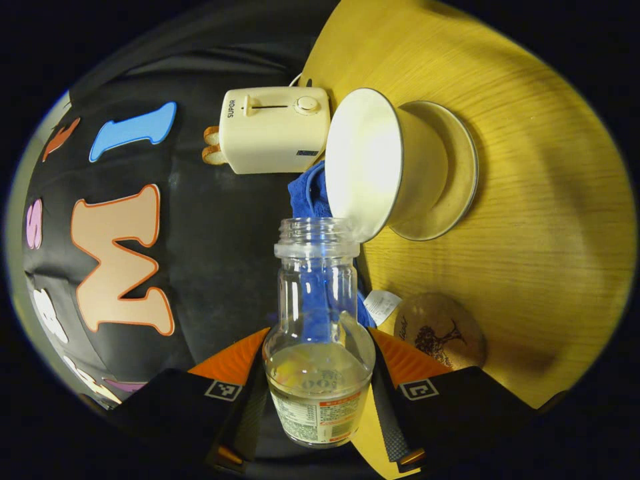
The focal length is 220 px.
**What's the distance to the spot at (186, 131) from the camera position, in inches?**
The depth is 15.0 inches.

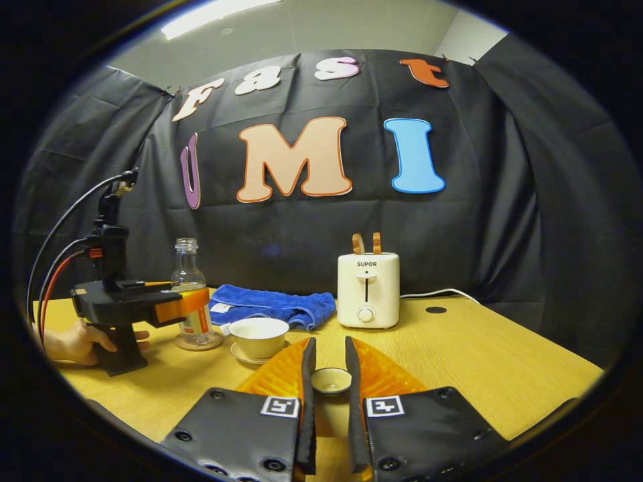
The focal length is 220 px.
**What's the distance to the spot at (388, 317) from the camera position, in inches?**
The depth is 15.2 inches.

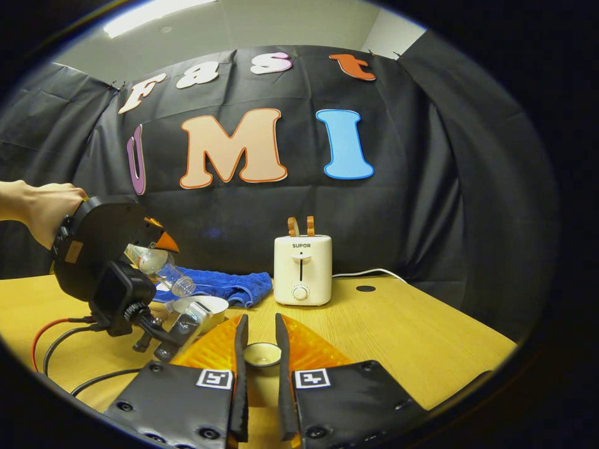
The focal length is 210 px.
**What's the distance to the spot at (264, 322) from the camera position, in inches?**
The depth is 13.1 inches.

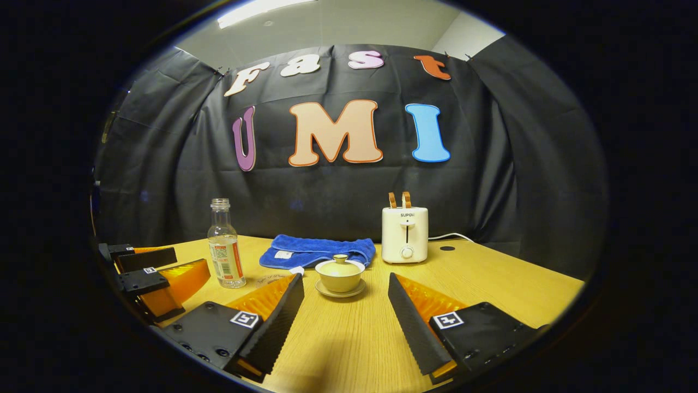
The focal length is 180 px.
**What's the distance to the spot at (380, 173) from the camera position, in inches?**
The depth is 26.2 inches.

